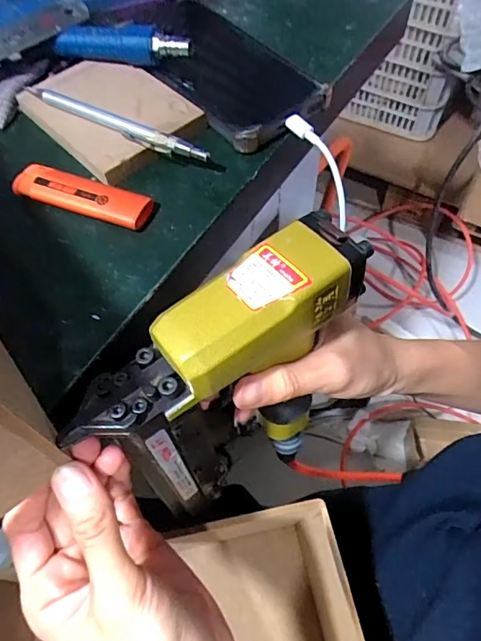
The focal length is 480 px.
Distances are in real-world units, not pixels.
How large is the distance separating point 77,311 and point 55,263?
0.124 feet

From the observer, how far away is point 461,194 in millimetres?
1093

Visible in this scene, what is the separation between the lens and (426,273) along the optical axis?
104.6cm

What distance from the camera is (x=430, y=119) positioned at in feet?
3.812

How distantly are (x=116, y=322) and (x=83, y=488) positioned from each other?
3.20 inches

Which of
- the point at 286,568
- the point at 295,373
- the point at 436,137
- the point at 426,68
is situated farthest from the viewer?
the point at 436,137

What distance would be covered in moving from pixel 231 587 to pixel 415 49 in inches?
43.58

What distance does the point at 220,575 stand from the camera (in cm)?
38.8

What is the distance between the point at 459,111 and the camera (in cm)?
115.5

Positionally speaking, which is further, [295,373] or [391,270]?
[391,270]

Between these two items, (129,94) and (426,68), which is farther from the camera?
(426,68)

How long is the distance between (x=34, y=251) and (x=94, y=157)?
0.231 feet

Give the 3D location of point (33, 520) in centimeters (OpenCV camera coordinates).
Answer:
(-9.5, 9.2, 21.9)

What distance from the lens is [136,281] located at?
25.6cm

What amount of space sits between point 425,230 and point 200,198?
3.539 feet

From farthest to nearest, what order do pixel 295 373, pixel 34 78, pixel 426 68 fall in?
pixel 426 68 > pixel 34 78 > pixel 295 373

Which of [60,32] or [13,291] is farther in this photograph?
[60,32]

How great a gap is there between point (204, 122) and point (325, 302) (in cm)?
16.3

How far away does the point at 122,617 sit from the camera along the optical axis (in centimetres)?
19.5

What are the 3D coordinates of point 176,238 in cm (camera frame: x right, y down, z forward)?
(-3.6, -4.7, 27.1)

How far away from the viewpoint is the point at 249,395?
9.05 inches

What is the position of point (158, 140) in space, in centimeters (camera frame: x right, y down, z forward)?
(-4.8, -10.7, 28.3)

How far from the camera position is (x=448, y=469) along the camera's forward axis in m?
0.408
